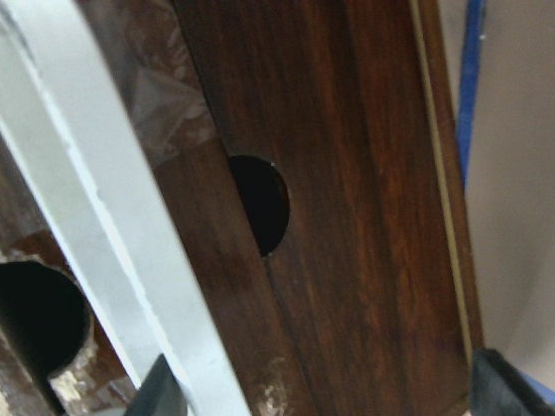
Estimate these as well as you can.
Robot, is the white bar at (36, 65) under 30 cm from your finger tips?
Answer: yes
